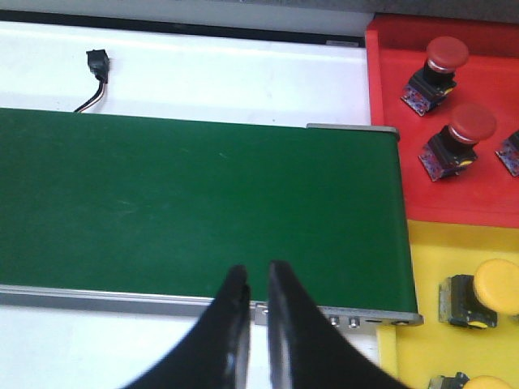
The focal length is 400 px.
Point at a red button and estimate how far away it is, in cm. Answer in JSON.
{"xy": [448, 52], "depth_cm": 36.9}
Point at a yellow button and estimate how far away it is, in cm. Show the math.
Pixel: (496, 277)
Edges: (496, 259), (496, 311)
Apparent span = 311 − 259 = 52 px
True span ≈ 3.5 cm
Distance = focal length × true span / apparent span = 400 × 3.5 / 52 = 26.9 cm
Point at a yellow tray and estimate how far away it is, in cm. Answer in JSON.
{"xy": [433, 348], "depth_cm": 32.0}
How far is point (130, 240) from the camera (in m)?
0.289
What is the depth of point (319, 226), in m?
0.297
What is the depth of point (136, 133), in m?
0.331
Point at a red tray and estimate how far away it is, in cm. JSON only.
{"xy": [480, 196], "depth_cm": 38.4}
